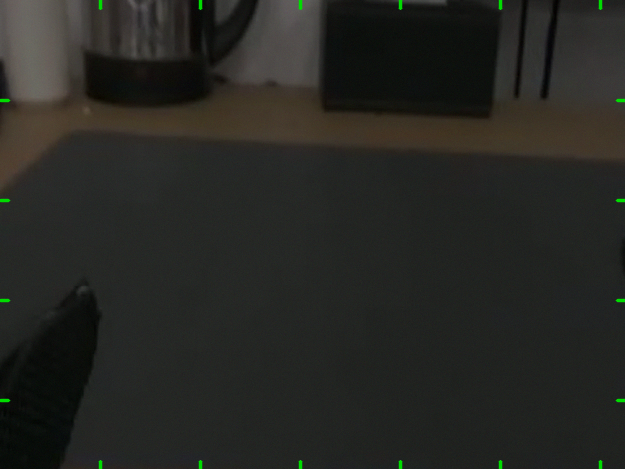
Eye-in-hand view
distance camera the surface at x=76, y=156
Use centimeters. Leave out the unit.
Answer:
54.4
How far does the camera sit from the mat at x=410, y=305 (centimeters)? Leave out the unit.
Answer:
35.2
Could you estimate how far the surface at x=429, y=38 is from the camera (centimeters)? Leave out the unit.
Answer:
71.2
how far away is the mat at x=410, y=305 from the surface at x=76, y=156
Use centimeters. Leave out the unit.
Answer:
33.0
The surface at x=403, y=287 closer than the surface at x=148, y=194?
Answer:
Yep
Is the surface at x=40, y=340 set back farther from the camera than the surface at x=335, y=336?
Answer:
Nope
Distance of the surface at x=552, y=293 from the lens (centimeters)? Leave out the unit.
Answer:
37.0
